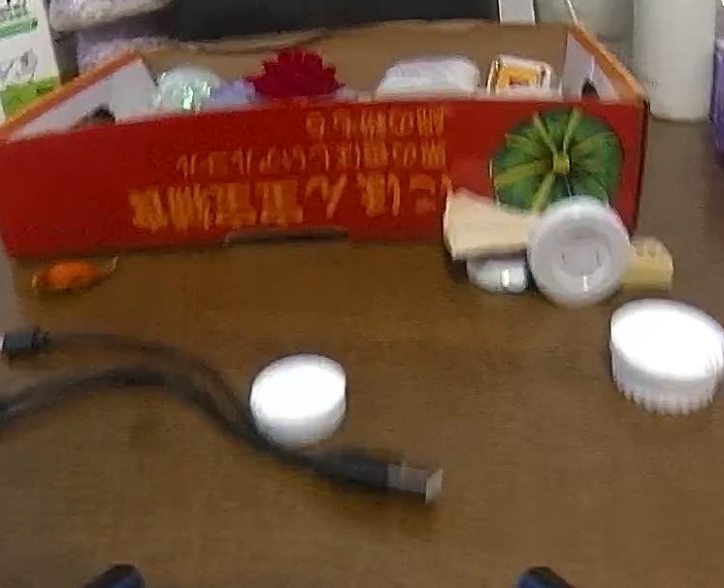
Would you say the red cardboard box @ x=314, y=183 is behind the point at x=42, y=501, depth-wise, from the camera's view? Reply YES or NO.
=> YES
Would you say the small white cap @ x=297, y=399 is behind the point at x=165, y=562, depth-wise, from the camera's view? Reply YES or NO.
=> YES
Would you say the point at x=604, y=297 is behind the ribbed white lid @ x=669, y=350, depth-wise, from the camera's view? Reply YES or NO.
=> YES
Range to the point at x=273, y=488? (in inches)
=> 8.1 inches
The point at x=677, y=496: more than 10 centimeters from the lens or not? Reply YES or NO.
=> YES
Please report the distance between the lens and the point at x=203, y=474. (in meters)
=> 0.212 meters
